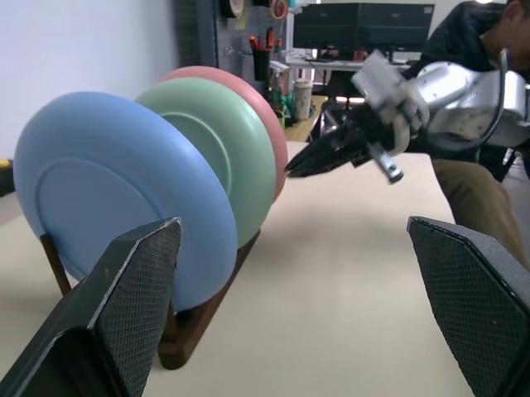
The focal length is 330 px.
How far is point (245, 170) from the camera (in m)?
0.292
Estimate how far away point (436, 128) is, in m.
0.354
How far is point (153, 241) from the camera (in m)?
0.081
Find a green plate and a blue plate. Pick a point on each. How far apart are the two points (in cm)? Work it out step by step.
Green plate: pixel (209, 113), depth ≈ 28.8 cm
Blue plate: pixel (103, 169), depth ≈ 20.3 cm
Difference in the image plane ≈ 7.6 cm
Depth difference = 28.8 - 20.3 = 8.5 cm
Total distance = √(difference in the image plane² + depth difference²) = √(7.6² + 8.5²) = 11.4 cm
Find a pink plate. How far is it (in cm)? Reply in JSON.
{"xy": [219, 76], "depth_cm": 30.7}
